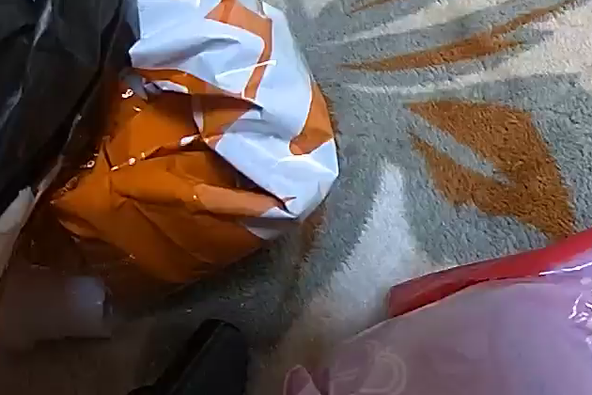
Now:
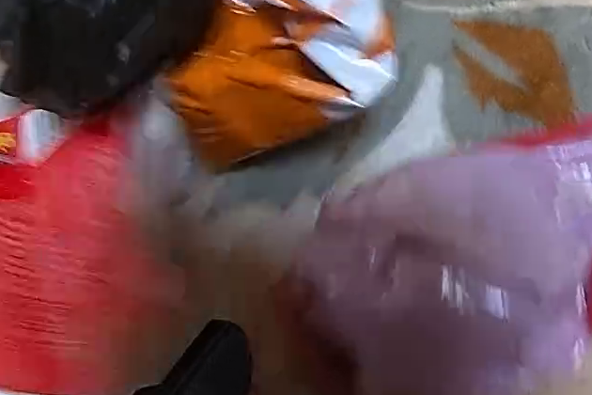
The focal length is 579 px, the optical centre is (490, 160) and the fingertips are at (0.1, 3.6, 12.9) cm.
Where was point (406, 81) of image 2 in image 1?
[359, 184]
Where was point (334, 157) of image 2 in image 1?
[283, 290]
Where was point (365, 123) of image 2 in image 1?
[315, 243]
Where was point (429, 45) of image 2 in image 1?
[382, 136]
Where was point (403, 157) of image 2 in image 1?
[372, 285]
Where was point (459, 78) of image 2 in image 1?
[423, 176]
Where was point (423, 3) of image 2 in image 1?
[367, 83]
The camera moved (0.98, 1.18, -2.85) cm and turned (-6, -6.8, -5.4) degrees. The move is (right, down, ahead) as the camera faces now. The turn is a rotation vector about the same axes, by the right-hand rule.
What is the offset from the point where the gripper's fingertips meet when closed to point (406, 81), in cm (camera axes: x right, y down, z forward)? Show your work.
Same point in image 1: (359, 184)
Lens distortion: small
With the camera's turn undone = (359, 184) rotated by (6, 6.8, 5.4) degrees = (431, 114)
Disparity in y = 114 − 81 = 33 px
Pixels from centre = 114 − 160 = -46 px
Depth = (focal length × move down − pixels from centre × move ahead) ÷ disparity = (579 × 1.18 − (-46) × (-2.85)) ÷ 33 = (683.22 − 131.1) ÷ 33 = 552.12 ÷ 33 = 16.7 cm
Right of the camera = (x − centre x) × depth ÷ focal length = (406 − 490) × 16.7 ÷ 579 = -2.4 cm
Down from the camera = (y − centre y) × depth ÷ focal length = (81 − 160) × 16.7 ÷ 579 = -2.3 cm
From the fingertips = (right, down, depth) − fingertips = (-2.4, -2.3, 16.7) − (0.1, 3.6, 12.9) = (-2.5, -5.9, 3.8) cm
Is that point where the fingertips would close? no
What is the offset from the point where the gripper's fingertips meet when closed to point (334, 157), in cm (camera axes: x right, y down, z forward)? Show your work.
Same point in image 1: (283, 290)
Lens distortion: too large to triangulate
Depth ≈ 14.8 cm
Right of the camera = (x − centre x) × depth ÷ focal length = (334 − 490) × 14.8 ÷ 579 = -4.0 cm
Down from the camera = (y − centre y) × depth ÷ focal length = (157 − 160) × 14.8 ÷ 579 = -0.1 cm
From the fingertips = (right, down, depth) − fingertips = (-4.0, -0.1, 14.8) − (0.1, 3.6, 12.9) = (-4.1, -3.7, 1.9) cm
Is that point where the fingertips would close? no
